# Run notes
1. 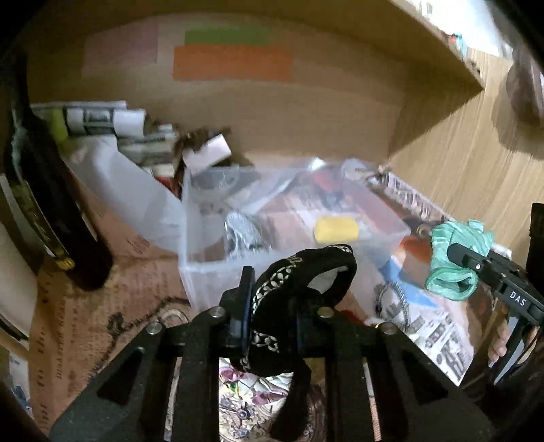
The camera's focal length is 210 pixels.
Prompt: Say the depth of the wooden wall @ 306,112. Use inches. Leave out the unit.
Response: 14.5

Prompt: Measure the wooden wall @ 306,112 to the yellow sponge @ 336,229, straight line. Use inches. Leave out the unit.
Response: 9.6

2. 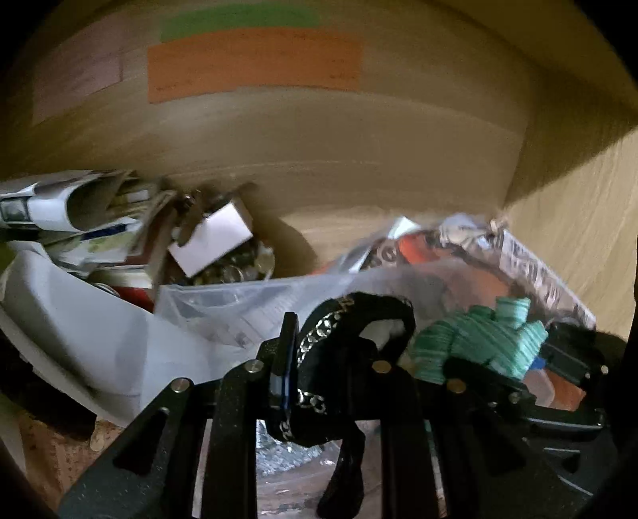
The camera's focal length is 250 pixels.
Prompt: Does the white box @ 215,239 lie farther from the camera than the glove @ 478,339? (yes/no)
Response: Yes

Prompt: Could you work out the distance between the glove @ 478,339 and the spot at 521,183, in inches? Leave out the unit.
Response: 14.2

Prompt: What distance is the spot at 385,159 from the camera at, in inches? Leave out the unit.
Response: 10.2

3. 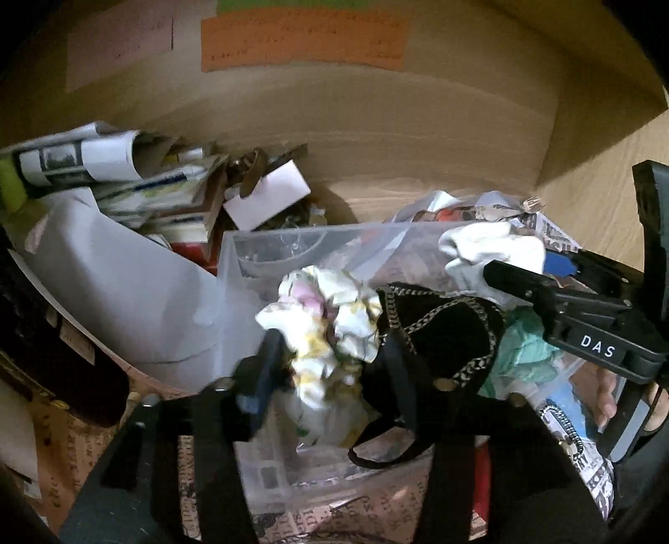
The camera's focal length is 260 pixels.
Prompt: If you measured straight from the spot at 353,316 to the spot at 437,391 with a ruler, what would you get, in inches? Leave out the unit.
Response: 2.0

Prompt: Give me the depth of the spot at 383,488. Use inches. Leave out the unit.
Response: 4.6

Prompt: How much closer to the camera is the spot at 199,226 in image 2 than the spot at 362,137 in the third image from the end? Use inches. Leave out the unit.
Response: 10.2

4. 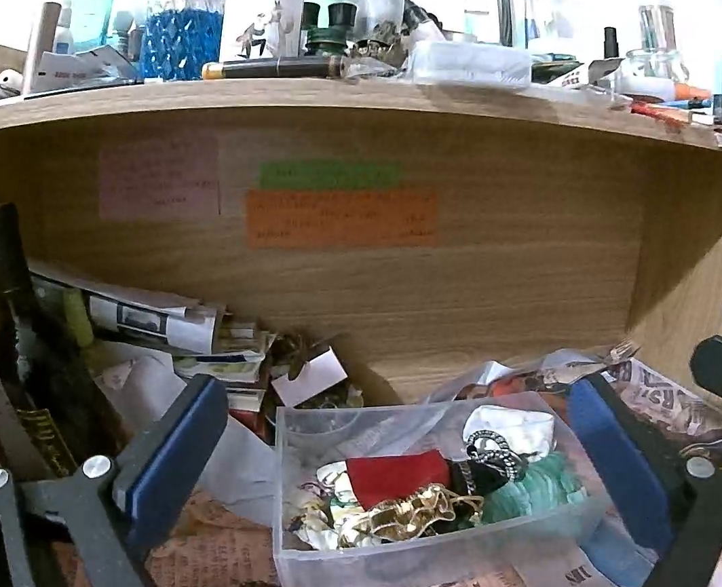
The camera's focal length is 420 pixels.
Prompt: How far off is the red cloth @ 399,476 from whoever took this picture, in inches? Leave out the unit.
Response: 11.1

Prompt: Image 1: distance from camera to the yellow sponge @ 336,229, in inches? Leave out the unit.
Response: 10.7

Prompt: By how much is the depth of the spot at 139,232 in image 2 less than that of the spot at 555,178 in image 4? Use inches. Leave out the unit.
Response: 12.2

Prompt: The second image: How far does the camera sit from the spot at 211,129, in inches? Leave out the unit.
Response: 7.6

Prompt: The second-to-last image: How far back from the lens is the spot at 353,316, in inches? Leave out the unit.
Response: 4.5

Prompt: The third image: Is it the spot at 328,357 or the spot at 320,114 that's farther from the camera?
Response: spot at 320,114

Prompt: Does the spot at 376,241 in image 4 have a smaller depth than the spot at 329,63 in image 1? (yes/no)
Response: No

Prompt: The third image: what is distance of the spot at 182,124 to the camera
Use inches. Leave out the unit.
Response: 7.7

